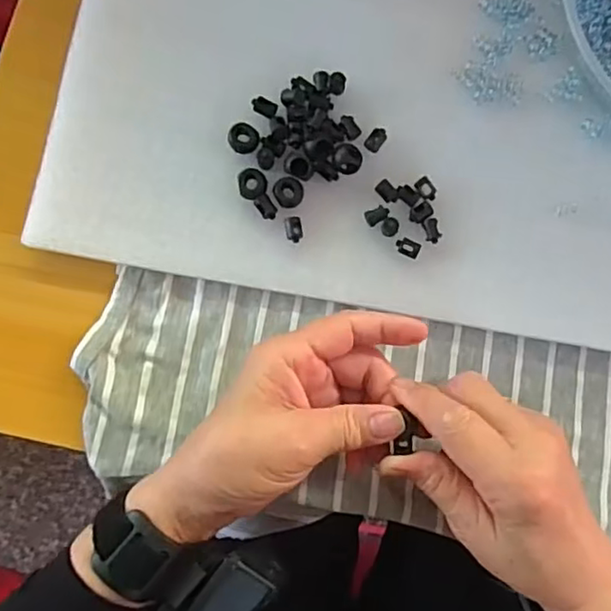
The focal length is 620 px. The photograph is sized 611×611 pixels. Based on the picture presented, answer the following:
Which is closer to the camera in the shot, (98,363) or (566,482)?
(566,482)

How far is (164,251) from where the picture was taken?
1.232ft

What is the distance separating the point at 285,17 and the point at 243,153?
3.53 inches

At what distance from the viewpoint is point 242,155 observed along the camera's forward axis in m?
0.375

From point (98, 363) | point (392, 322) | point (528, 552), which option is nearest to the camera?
point (528, 552)

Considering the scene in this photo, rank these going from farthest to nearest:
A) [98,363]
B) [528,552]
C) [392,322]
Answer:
[98,363] → [392,322] → [528,552]

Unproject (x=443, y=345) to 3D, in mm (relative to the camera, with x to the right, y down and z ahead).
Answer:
(86, 25, 377)

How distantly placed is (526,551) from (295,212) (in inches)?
8.68

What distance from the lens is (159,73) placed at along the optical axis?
1.270ft

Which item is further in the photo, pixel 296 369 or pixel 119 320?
pixel 119 320

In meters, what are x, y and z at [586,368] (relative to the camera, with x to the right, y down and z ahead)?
(0.176, 0.039, 0.371)

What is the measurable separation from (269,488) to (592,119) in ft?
0.970

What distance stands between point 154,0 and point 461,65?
189 mm

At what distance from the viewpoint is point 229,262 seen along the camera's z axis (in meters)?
0.372

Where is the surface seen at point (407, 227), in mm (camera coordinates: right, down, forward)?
(62, -46, 368)

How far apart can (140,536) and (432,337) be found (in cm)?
19.4

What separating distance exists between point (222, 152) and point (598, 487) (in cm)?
30.2

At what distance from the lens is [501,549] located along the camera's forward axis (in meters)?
0.283

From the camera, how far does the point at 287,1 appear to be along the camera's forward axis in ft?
1.274

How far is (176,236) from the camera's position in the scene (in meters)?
0.376

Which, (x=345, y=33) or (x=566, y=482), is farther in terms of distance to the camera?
(x=345, y=33)

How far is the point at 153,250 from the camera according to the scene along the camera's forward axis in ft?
1.233

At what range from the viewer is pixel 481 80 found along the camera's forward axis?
0.381 meters
